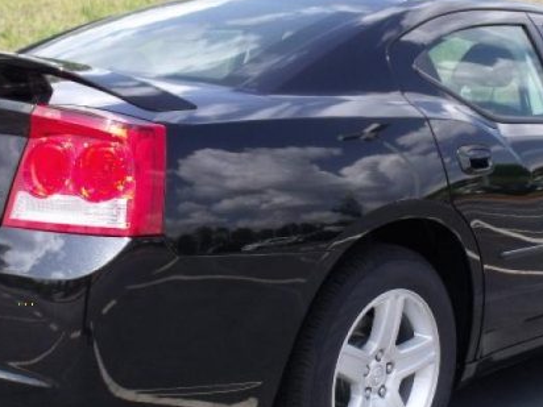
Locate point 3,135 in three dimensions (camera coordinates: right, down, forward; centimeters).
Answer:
(-69, -18, 261)

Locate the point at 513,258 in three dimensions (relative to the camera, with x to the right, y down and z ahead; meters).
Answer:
(0.84, 0.19, 3.49)

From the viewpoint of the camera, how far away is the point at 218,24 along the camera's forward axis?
11.7 ft

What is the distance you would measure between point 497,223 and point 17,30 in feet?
124

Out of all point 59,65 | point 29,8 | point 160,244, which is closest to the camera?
point 160,244

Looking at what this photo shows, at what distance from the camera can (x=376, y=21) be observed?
3.38m

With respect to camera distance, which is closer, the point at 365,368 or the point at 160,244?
the point at 160,244

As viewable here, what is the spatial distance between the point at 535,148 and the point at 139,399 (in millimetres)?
1814

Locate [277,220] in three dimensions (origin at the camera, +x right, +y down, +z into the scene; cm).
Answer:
(2, 5, 268)

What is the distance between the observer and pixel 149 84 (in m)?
2.77

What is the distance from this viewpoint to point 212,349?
2.60m

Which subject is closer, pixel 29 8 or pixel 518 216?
pixel 518 216

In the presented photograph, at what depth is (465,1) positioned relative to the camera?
3795 millimetres

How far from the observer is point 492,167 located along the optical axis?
11.1 feet

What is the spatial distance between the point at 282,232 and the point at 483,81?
1.30 m

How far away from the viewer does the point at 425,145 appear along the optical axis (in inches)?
124

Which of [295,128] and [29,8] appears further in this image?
[29,8]

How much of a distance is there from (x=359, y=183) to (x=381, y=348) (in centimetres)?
55

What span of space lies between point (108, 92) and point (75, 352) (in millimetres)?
671

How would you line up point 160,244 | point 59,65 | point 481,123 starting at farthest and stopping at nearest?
point 481,123
point 59,65
point 160,244

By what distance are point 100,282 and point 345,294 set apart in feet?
2.58

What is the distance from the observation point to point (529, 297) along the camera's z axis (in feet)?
11.9

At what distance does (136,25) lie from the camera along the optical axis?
3.84 meters
